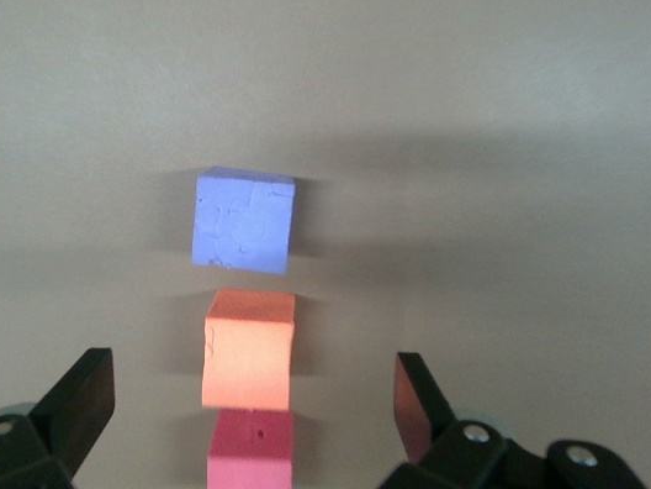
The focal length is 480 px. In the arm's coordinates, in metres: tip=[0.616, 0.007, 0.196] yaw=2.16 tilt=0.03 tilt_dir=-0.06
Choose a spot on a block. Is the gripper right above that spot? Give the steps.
Block: at (244, 208)
Spot straight below the gripper: (272, 269)
Offset right in the image ≈ -0.017 m
Offset up in the image ≈ 0.041 m
Image right, in the arm's axes = (cos(yaw), sin(yaw)) = (cos(2.16), sin(2.16)) = (-0.556, 0.831)
Image up, in the arm's axes = (-sin(yaw), cos(yaw)) = (-0.831, -0.556)
Move = offset right × image right + offset up × image up = -0.017 × (-0.556, 0.831) + 0.041 × (-0.831, -0.556) = (-0.025, -0.037) m
Target = tip + move = (0.616, 0.007) + (-0.025, -0.037) = (0.591, -0.030) m
Distance to move = √((-0.025)² + (-0.037)²) = 0.045 m
Lined up (within 0.02 m)? 0.045 ≥ 0.02, so no
